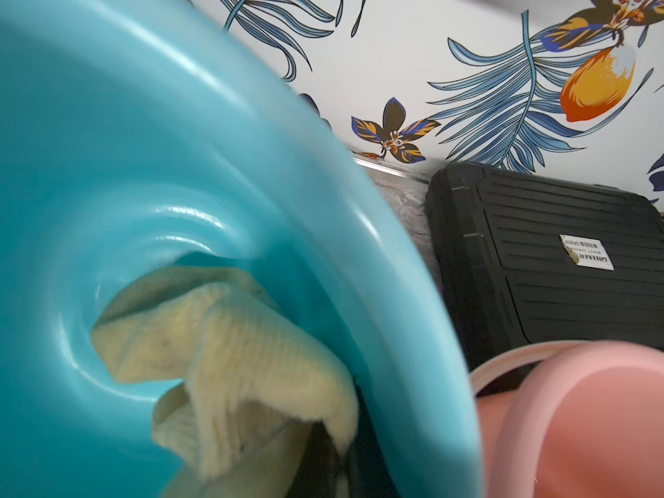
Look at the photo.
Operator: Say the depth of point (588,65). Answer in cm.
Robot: 30.8
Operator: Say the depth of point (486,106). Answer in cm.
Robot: 36.9
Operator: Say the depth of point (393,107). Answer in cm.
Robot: 39.6
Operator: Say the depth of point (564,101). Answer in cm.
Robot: 34.4
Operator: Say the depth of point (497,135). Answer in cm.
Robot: 40.1
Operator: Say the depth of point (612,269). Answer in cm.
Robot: 33.4
